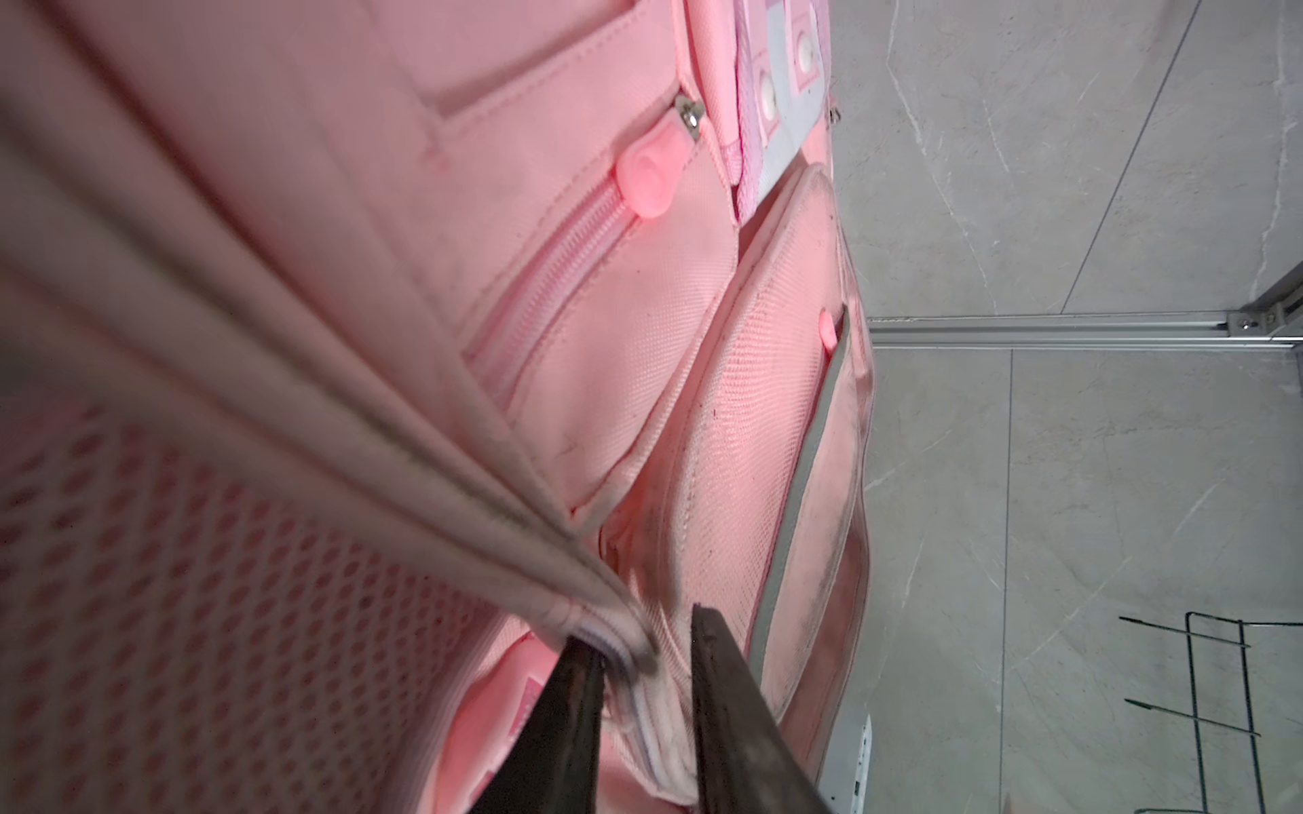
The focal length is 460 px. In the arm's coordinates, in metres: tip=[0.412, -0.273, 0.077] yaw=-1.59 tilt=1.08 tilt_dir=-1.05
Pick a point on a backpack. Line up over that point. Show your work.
Backpack: pixel (634, 394)
Spot straight below the gripper: (646, 648)
Offset right in the image ≈ 0.006 m (as if seen from straight overhead; perspective puts the point's pixel left of the landing spot)
Offset up in the image ≈ 0.050 m
Image right, in the arm's axes = (cos(yaw), sin(yaw)) = (cos(-1.59), sin(-1.59)) = (-0.019, -1.000)
Image up, in the arm's axes = (-sin(yaw), cos(yaw)) = (1.000, -0.019)
Move = offset right × image right + offset up × image up = 0.006 × (-0.019, -1.000) + 0.050 × (1.000, -0.019) = (0.050, -0.007) m
New position = tip + move = (0.412, -0.273) + (0.050, -0.007) = (0.462, -0.280) m
Distance to move = √(0.050² + (-0.007)²) = 0.050 m
Lined up before moving (within 0.02 m)? 0.050 ≥ 0.02, so no
